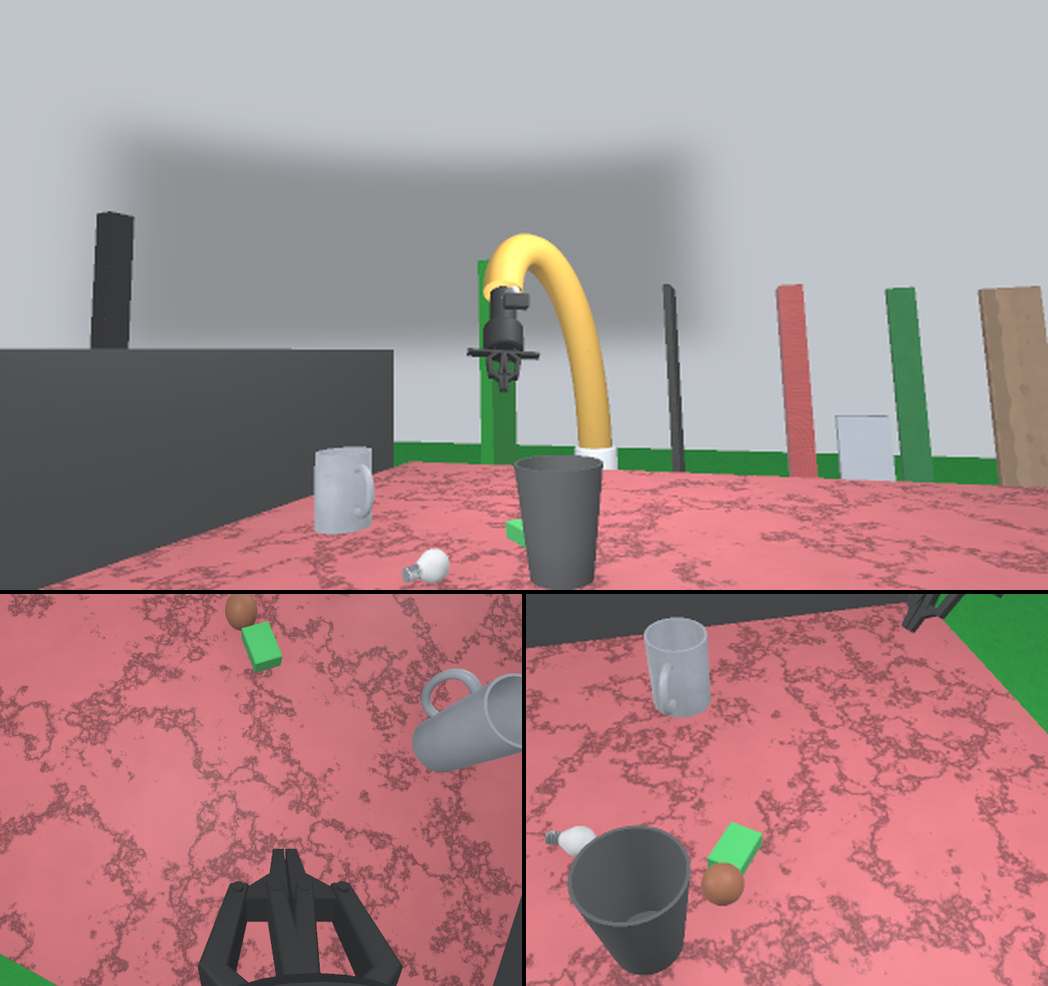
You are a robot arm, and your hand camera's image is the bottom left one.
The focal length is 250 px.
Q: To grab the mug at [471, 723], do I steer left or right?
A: Right.
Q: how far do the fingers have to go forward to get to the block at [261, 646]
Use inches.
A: 9.5 in.
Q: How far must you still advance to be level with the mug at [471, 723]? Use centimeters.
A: 14.1 cm.
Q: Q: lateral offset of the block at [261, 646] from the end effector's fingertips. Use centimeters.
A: Left by 1.4 cm.
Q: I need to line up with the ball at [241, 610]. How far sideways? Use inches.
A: Left by 1.5 in.
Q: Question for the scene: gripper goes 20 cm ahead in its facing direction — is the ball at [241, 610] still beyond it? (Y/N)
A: Y.
